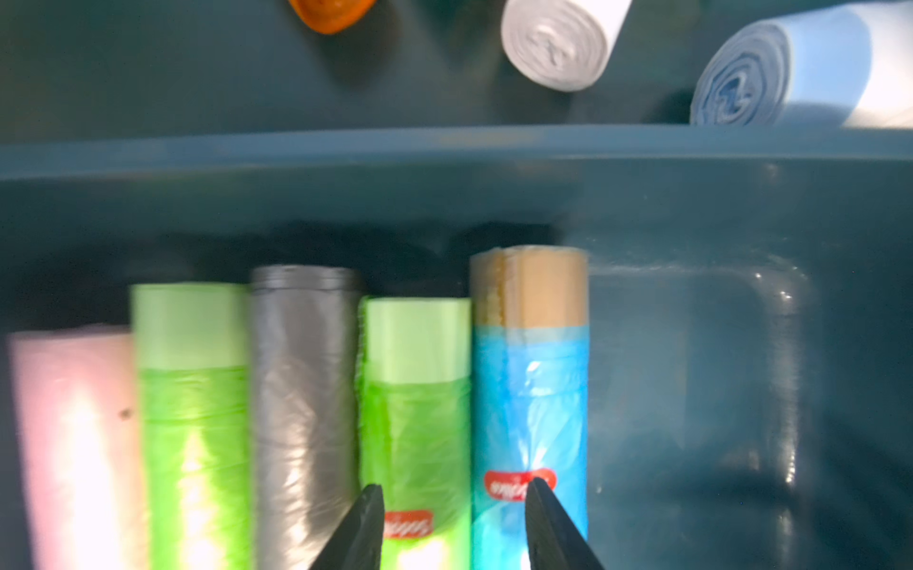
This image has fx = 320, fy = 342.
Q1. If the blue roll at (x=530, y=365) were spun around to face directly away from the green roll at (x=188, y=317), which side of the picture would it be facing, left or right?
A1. right

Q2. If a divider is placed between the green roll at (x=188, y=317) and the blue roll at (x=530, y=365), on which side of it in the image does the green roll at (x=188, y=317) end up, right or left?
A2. left

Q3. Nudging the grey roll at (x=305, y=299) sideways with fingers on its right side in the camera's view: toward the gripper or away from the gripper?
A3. away from the gripper

